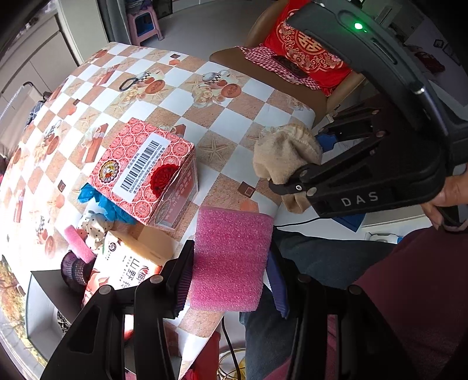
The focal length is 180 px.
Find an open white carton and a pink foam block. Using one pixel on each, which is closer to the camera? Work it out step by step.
Open white carton: pixel (129, 269), depth ~ 18.7 cm
Pink foam block: pixel (231, 260), depth ~ 10.2 cm
Comparison: 10.2 < 18.7
Answer: pink foam block
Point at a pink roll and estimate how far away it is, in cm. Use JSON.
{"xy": [79, 244], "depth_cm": 18.5}
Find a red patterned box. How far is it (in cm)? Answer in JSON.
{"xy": [146, 172], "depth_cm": 13.3}
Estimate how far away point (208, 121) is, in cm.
32.1
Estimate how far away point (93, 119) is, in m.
0.289
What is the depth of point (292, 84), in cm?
52.8
